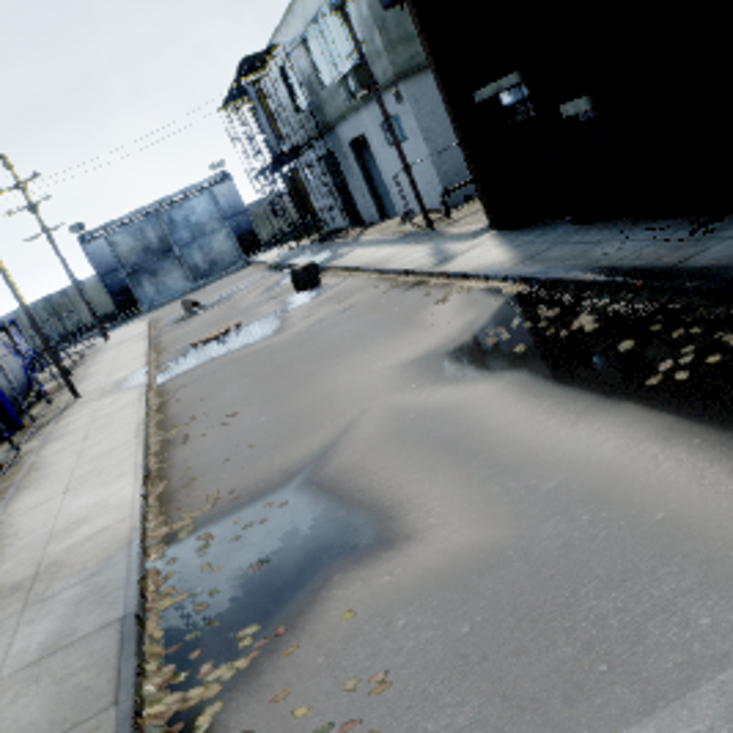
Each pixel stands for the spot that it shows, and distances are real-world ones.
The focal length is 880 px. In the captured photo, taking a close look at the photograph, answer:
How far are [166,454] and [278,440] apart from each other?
3358 mm

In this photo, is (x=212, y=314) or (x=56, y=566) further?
(x=212, y=314)

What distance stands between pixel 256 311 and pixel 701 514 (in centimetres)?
2695

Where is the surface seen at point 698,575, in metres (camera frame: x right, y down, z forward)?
(2.17, 1.38, 5.47)

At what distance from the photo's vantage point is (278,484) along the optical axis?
11.3 metres

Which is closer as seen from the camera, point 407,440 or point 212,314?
point 407,440

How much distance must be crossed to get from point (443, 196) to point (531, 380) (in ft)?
68.2

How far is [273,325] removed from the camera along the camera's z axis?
87.5 feet

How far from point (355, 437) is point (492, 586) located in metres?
5.51

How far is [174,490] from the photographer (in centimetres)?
1336

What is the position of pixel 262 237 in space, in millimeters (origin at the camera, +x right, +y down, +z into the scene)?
(-7430, -8922, 67080)

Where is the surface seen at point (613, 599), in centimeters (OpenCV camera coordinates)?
(166, 158, 562)

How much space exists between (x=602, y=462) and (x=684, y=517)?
154cm

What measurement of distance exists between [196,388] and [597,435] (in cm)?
1471

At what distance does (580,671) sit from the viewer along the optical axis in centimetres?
505

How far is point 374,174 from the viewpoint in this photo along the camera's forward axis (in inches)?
1678

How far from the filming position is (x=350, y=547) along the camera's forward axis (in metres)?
8.37

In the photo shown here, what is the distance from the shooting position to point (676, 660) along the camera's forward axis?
4769mm

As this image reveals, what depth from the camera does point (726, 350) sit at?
29.7 ft

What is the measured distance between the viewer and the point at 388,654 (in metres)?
6.18
